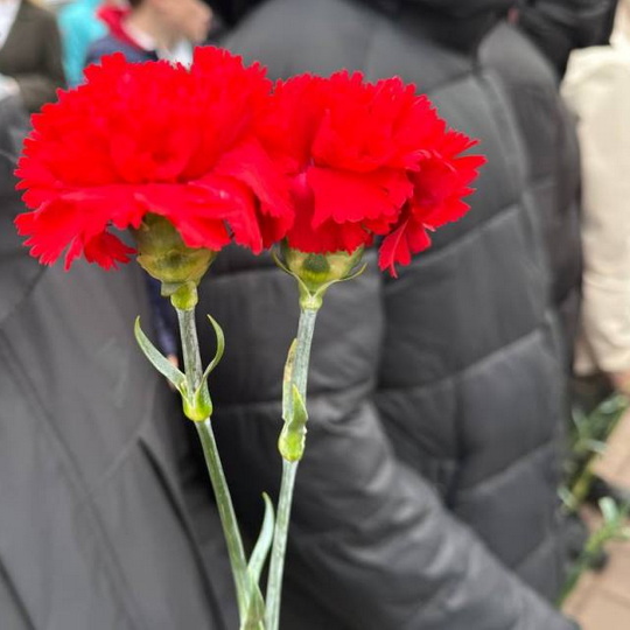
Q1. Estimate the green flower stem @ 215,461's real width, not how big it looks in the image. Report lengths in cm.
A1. 0.4 centimeters

